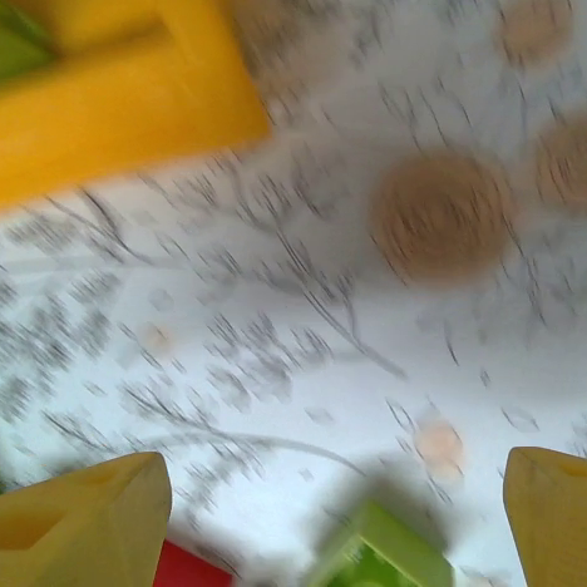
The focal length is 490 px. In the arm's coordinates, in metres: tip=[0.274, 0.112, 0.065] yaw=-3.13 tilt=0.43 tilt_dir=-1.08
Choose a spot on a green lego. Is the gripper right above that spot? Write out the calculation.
Green lego: pixel (368, 552)
Where the gripper would land: (372, 394)
Error right in the image ≈ -0.001 m
Error up in the image ≈ -0.044 m
Image right, in the arm's axes = (cos(yaw), sin(yaw)) = (cos(-3.13), sin(-3.13)) = (-1.000, -0.012)
Image up, in the arm's axes = (-sin(yaw), cos(yaw)) = (0.012, -1.000)
Move = error right × image right + error up × image up = -0.001 × (-1.000, -0.012) + (-0.044) × (0.012, -1.000) = (0.000, 0.044) m
Goal = tip + move = (0.274, 0.112) + (0.000, 0.044) = (0.274, 0.156) m
Distance to move = √(0.000² + 0.044²) = 0.044 m
Lined up (within 0.02 m)? 0.044 ≥ 0.02, so no
